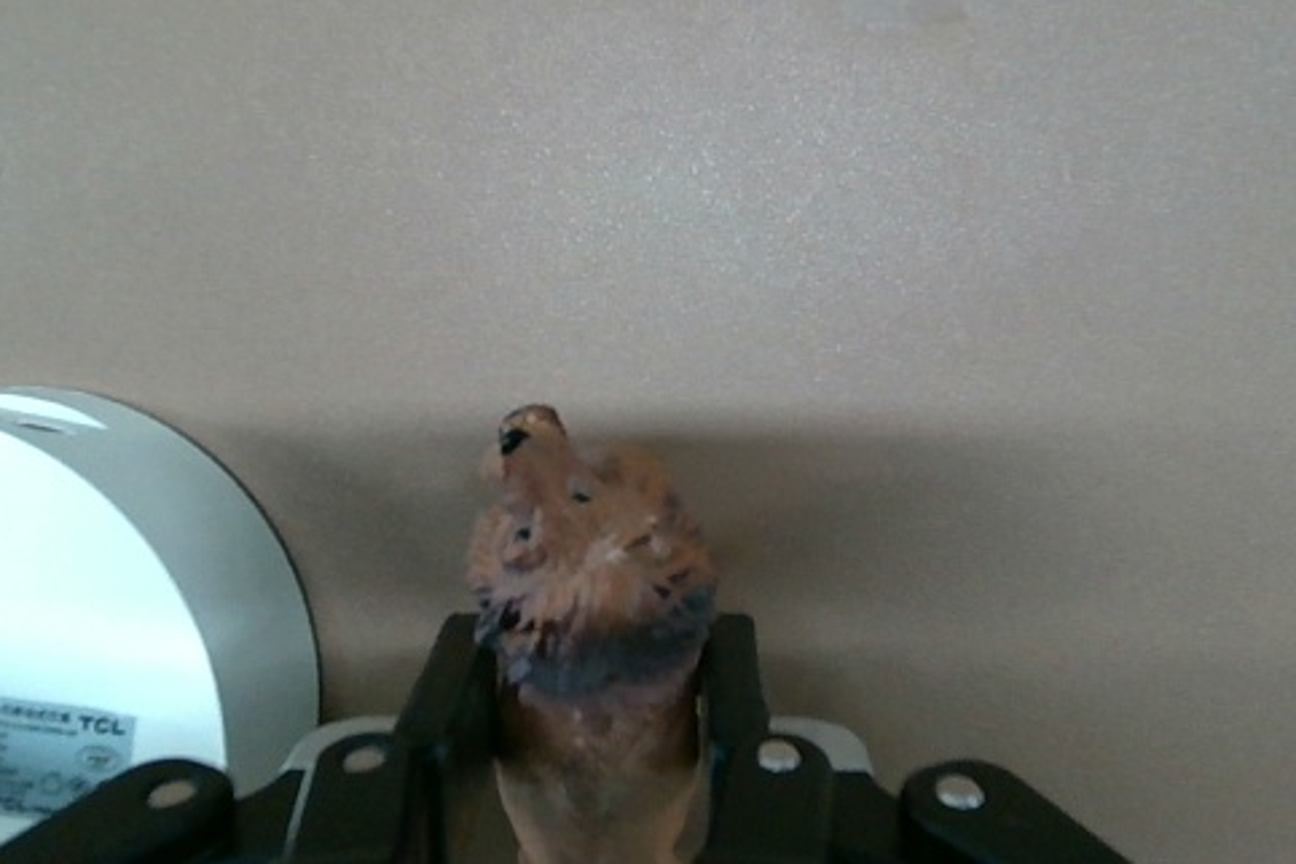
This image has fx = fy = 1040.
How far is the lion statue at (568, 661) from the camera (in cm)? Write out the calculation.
Actual size ~ 2.7 cm
Endpoints: (497, 661), (698, 661)
Size in pixels = 698 - 497 = 201 px
Depth = focal length * actual size / size in pixels = 1040 * 2.7 / 201 = 14.0 cm
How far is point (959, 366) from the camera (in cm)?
19.2
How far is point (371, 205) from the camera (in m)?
0.199
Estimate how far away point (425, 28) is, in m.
0.199
